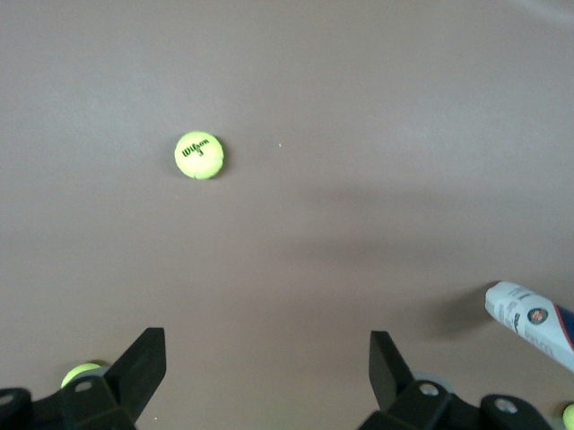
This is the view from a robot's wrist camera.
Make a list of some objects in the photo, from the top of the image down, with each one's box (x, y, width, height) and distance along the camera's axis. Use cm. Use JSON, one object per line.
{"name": "yellow tennis ball", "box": [175, 132, 49, 47], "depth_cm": 48.5}
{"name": "white tube", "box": [485, 281, 89, 91], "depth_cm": 49.6}
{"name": "yellow tennis ball", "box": [61, 363, 40, 25], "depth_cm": 56.9}

